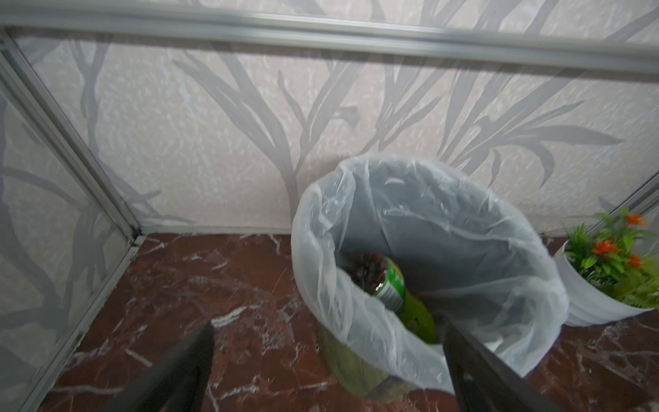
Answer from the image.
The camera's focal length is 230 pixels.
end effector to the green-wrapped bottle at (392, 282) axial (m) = 0.131
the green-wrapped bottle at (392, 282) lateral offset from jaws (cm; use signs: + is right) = +7.3
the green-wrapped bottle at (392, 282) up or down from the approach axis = down
